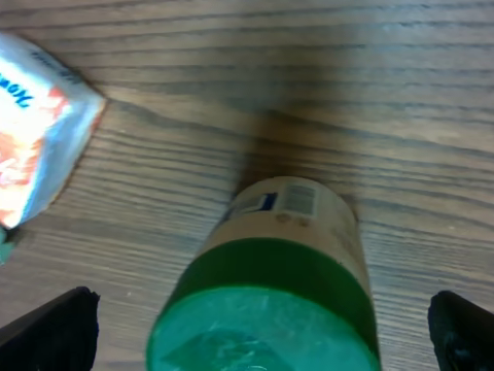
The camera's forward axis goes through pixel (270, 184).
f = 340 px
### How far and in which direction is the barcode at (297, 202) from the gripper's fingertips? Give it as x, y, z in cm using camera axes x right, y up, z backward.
[1.1, 2.8, -3.3]

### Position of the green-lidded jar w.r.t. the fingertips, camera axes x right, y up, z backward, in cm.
[0.0, 0.5, 1.5]

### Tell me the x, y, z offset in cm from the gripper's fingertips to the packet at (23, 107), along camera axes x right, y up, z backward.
[-9.8, 6.5, -3.6]

